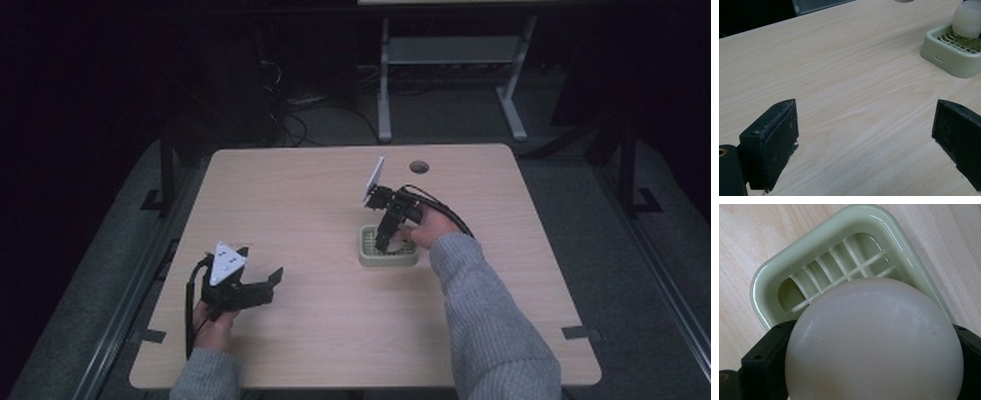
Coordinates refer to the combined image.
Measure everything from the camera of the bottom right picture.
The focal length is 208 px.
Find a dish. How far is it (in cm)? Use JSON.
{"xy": [835, 232], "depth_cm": 10.0}
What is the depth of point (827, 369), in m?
0.072
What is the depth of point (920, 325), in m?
0.070
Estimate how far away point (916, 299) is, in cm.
7.1
